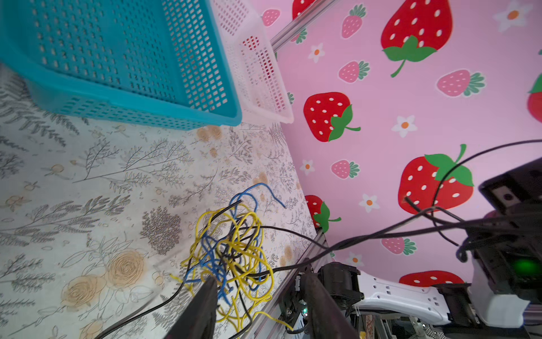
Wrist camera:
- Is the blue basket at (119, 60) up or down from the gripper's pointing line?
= up
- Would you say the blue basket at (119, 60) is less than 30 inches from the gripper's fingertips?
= yes
